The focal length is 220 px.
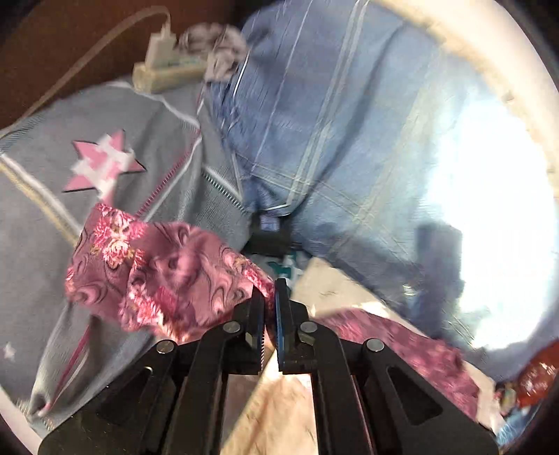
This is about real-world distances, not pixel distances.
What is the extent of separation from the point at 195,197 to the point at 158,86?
212 mm

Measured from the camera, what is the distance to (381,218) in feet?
0.969

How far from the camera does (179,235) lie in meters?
0.136

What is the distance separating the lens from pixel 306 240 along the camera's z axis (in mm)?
351

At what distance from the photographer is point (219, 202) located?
0.270 m

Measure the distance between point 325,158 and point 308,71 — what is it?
140 millimetres

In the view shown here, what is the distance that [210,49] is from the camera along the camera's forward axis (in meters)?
0.305

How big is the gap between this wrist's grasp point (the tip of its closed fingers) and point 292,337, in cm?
5.8

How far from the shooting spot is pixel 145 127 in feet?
0.719

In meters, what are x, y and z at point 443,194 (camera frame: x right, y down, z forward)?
(0.269, -0.054, 0.250)

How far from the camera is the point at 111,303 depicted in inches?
4.13

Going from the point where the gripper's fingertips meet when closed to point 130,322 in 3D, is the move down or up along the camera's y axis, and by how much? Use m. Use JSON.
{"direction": "down", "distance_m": 0.025}

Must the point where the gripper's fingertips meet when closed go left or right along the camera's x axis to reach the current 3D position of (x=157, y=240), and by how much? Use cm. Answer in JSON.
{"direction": "left", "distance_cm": 7.2}

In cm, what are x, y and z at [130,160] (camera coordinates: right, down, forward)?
(-15.3, -7.7, 19.4)

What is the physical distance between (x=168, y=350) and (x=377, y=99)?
361 mm

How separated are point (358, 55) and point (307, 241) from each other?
319mm

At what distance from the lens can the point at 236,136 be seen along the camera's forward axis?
0.300 metres

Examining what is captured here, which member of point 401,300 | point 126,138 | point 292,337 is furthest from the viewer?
point 401,300

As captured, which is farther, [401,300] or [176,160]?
[401,300]

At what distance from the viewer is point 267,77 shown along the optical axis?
27.5cm

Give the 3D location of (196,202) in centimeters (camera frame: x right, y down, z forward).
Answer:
(-8.6, -3.2, 24.4)

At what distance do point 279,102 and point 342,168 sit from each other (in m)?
0.138

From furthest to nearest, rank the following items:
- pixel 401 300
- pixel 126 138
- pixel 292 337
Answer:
pixel 401 300 → pixel 126 138 → pixel 292 337

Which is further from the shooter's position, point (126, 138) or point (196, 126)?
point (196, 126)

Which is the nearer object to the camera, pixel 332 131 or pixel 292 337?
pixel 292 337

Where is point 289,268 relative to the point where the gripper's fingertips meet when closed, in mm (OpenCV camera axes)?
(31, 23, 185)

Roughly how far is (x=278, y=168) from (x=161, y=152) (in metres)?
0.167
